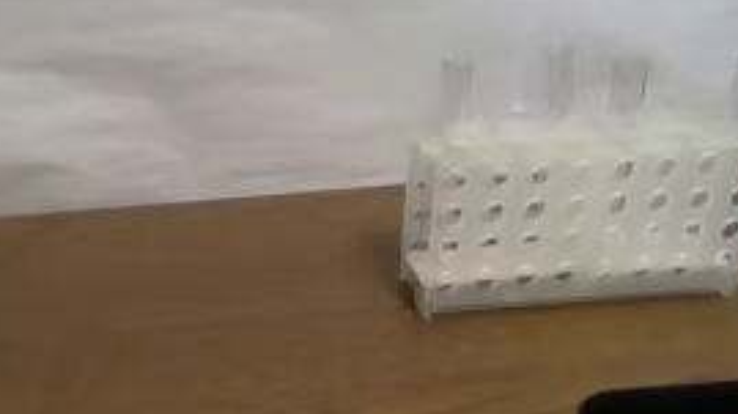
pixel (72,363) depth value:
43.9 cm
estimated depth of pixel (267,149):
63.9 cm
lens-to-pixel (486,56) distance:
65.7 cm
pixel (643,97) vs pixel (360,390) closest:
pixel (360,390)
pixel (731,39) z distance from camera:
70.6 cm
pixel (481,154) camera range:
47.5 cm
